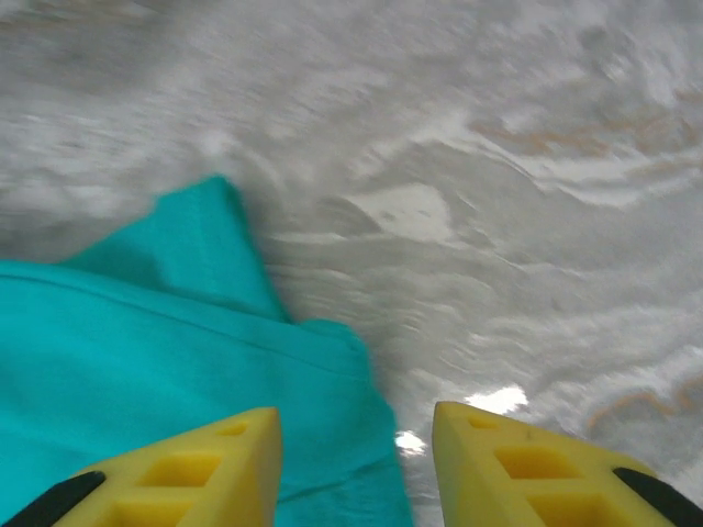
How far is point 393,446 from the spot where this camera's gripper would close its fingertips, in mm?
64

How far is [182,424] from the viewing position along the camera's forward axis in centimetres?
14.1

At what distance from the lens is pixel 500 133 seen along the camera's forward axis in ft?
0.487

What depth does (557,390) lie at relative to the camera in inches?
5.94

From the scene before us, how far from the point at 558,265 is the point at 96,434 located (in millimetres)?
168

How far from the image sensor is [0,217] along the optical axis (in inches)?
5.98

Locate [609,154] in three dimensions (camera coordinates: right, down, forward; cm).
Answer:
(8.9, -3.8, 14.8)

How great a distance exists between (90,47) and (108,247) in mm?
72

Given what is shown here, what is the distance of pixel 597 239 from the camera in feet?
0.489

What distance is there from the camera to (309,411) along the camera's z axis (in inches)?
5.62

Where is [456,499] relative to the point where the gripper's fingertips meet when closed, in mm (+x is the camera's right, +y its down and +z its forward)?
(18, 7, -16)

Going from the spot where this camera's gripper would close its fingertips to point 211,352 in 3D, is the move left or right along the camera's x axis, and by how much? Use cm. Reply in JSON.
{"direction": "left", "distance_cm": 4.7}

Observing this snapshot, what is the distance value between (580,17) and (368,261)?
11.2 centimetres

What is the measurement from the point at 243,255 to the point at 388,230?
0.164 feet

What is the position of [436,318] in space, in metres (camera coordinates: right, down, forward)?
(0.029, 0.019, 0.151)

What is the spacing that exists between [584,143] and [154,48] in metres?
0.154

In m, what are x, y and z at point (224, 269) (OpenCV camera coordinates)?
(-0.042, 0.002, 0.140)

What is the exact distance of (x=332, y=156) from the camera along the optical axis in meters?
0.150

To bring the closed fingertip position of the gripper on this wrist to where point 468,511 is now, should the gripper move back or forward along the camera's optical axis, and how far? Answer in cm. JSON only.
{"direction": "back", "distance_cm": 2.4}

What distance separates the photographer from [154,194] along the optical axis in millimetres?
151

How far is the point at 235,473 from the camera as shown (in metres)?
0.064

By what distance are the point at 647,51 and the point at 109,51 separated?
0.188 metres
